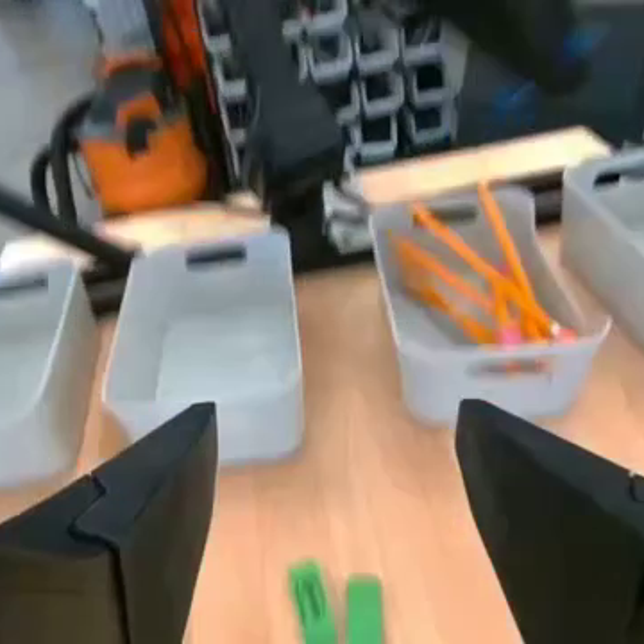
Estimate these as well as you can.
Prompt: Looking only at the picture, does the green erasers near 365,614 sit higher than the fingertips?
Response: No.

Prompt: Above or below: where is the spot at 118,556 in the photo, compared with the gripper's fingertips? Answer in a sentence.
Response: The spot at 118,556 appears below the gripper's fingertips in the photo.

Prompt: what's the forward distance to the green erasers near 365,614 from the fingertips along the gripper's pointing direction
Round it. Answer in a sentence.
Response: The axial distance from the jaws to the green erasers near 365,614 is 6 in.

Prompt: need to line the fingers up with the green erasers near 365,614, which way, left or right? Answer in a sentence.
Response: Measured against the claw, the green erasers near 365,614 lie right.

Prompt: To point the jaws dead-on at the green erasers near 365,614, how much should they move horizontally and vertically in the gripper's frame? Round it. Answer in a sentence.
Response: To center the green erasers near 365,614 on the tool axis, the gripper moves 2 in right and 8 in down.

